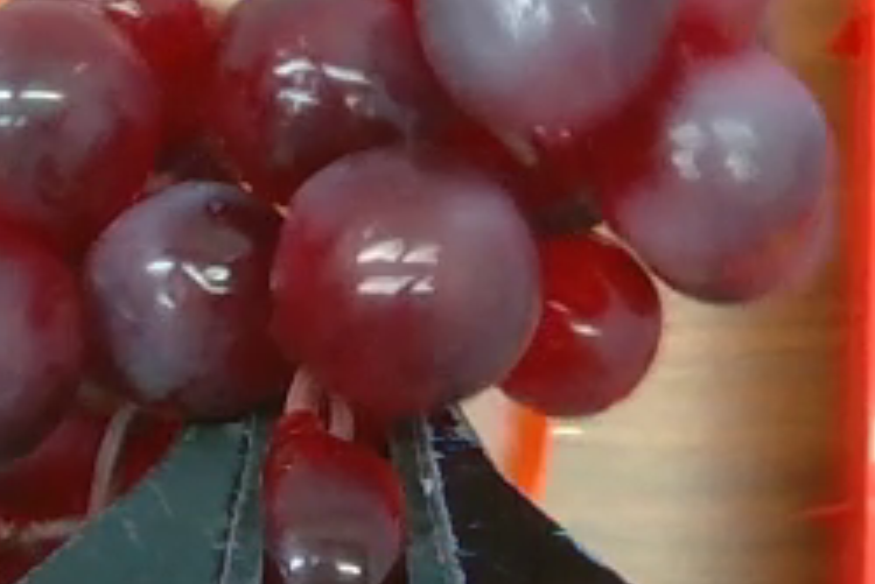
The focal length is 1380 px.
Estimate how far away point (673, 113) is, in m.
0.12
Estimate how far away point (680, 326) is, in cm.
41.8
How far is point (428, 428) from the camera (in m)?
0.12
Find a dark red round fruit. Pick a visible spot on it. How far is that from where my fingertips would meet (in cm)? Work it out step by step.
Where the fingertips would meet: at (337, 393), depth ≈ 14.9 cm
Dark red round fruit: at (404, 257), depth ≈ 10.5 cm
Forward = object depth - fingertip depth = 10.5 - 14.9 = -4.4 cm
Right of the fingertips ≈ 0.6 cm
Down from the fingertips ≈ -1.6 cm
Straight-line distance = √(forward² + right² + down²) = √((-4.4)² + 0.6² + (-1.6)²) = 4.7 cm
